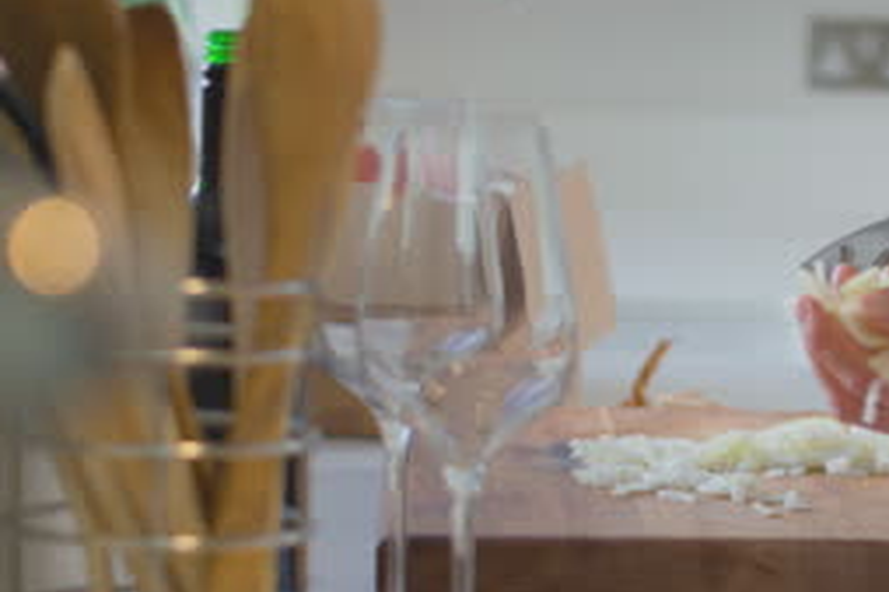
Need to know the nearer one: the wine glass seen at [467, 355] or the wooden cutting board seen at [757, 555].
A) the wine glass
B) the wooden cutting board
A
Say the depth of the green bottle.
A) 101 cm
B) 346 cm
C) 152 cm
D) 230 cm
C
